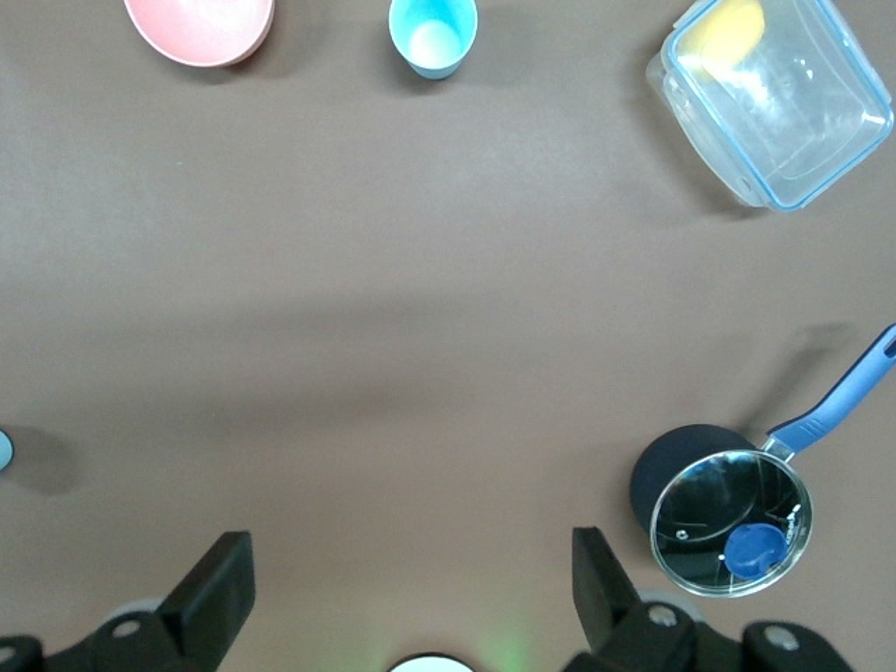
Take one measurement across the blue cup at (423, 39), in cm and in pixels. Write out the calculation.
Real size ≈ 7.6 cm
Edges: (392, 39), (473, 39)
Size in the image = 473 − 392 = 81 px
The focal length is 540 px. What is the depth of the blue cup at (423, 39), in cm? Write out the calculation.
Depth = focal length × real size / size in the image = 540 × 7.6 / 81 = 50.7 cm
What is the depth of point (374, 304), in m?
0.59
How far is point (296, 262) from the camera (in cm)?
58.5
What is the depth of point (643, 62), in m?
0.54
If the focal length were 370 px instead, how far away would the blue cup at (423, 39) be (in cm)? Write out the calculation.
Depth = focal length × real size / size in the image = 370 × 7.6 / 81 = 34.7 cm
